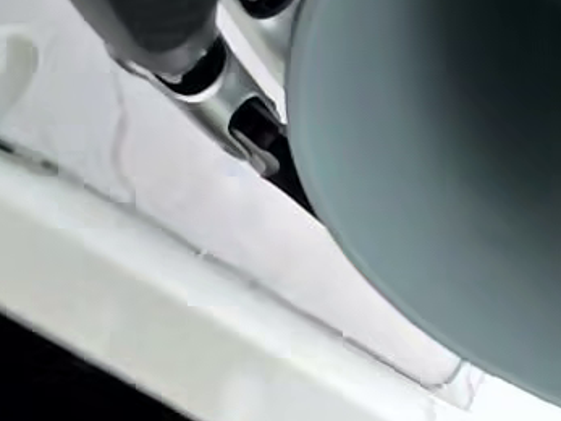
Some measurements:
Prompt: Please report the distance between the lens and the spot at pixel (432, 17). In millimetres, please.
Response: Close to 131 millimetres.

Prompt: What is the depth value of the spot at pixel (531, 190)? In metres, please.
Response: Somewhere near 0.150 metres.

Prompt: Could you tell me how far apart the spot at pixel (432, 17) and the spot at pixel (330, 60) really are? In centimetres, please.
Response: Estimated: 5.2 centimetres.

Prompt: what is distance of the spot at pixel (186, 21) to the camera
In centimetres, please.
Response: About 8.6 centimetres from the camera.

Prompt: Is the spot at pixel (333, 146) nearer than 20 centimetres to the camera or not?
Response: yes

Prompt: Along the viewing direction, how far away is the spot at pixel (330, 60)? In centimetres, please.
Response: I'd say 9.4 centimetres.

